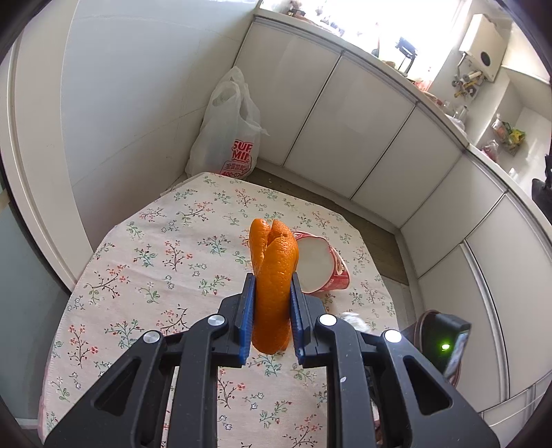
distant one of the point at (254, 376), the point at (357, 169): The point at (357, 169)
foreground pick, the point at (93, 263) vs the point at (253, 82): The point at (93, 263)
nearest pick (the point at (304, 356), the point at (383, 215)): The point at (304, 356)
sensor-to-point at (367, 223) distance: 114.9 cm
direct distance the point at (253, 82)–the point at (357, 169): 63.3 cm
